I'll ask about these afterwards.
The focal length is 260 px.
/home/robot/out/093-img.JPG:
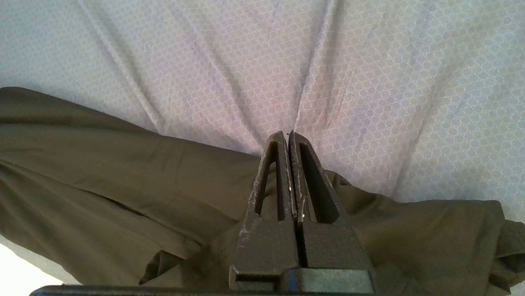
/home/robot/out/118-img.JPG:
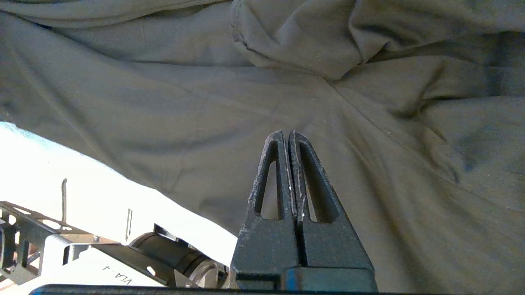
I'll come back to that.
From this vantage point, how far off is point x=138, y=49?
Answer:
Roughly 257 mm.
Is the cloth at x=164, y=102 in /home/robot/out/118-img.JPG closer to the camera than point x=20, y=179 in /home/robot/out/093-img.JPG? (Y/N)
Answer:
Y.
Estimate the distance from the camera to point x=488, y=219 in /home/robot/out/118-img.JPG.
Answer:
Roughly 158 mm.
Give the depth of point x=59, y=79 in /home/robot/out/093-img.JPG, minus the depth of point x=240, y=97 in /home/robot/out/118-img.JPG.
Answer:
137 mm.
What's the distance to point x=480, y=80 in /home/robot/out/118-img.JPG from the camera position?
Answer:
Roughly 158 mm.
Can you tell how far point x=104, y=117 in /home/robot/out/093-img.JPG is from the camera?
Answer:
Roughly 314 mm.
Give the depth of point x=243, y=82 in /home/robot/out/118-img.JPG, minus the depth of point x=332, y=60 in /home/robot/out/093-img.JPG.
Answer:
-61 mm.
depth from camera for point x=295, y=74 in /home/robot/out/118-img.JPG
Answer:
Roughly 197 mm.
